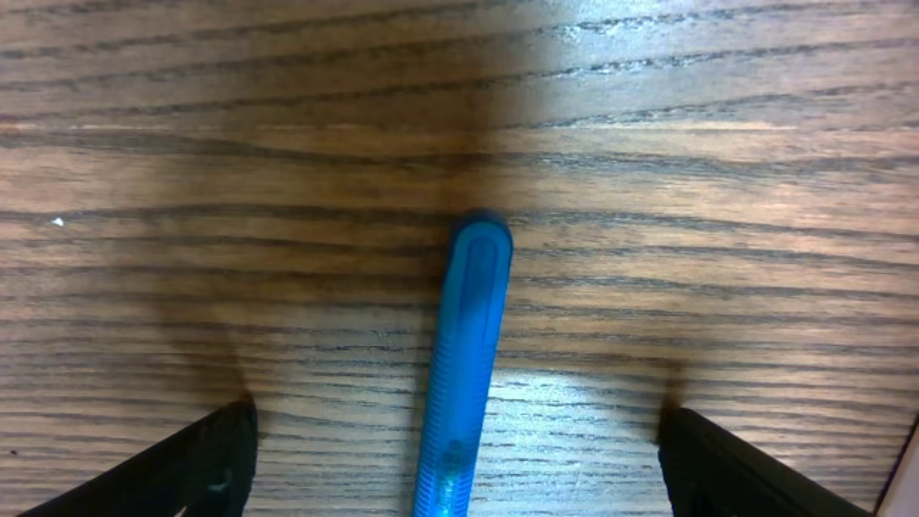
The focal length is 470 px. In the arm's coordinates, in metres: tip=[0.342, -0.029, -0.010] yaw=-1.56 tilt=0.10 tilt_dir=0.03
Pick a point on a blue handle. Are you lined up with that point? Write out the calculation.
Blue handle: pixel (467, 361)
Spot straight below the gripper: (456, 424)
Offset right in the picture ≈ 0.002 m
Offset up in the picture ≈ 0.022 m
Picture right, in the arm's axes = (cos(yaw), sin(yaw)) = (cos(-1.56), sin(-1.56)) = (0.011, -1.000)
Picture up, in the arm's axes = (-sin(yaw), cos(yaw)) = (1.000, 0.011)
Move = offset right × picture right + offset up × picture up = 0.002 × (0.011, -1.000) + 0.022 × (1.000, 0.011) = (0.022, -0.002) m
New position = tip + move = (0.342, -0.029) + (0.022, -0.002) = (0.364, -0.031) m
Length of the move = √(0.022² + (-0.002)²) = 0.022 m
Lined up (within 0.02 m)? 0.022 ≥ 0.02, so no
